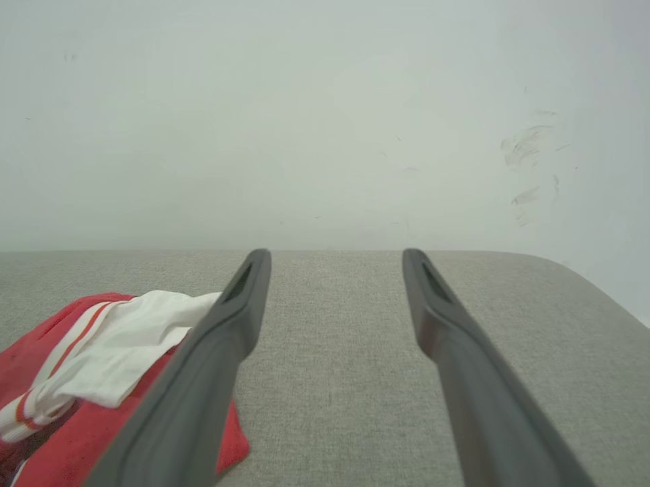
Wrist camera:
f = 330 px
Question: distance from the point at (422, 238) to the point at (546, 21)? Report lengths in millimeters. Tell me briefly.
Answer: It's about 376 mm.

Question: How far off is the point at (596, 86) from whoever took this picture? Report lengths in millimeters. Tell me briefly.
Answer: Roughly 482 mm from the viewpoint.

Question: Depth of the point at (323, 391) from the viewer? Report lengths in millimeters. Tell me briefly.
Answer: Around 233 mm.

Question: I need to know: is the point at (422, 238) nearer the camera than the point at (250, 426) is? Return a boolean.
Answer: false

